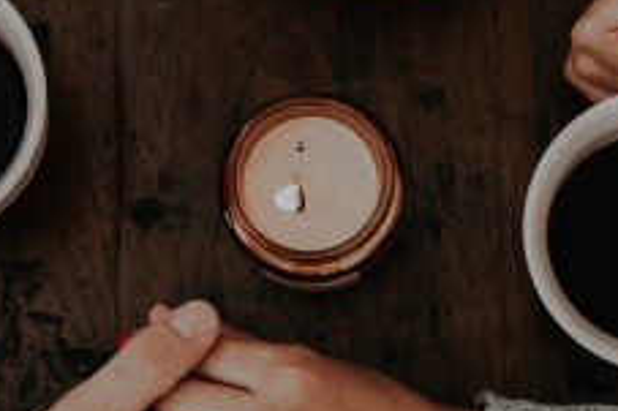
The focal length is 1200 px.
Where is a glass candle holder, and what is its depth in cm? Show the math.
Position in the image: (311, 191)
Edges: (300, 96), (325, 289)
Size in pixels = √((325 − 300)² + (289 − 96)²) = 195 px
True size ≈ 6.9 cm
Depth = focal length × true size / size in pixels = 1200 × 6.9 / 195 = 42.5 cm
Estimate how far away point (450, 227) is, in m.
0.473
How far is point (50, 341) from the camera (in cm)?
47.5
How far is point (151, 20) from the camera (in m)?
0.481
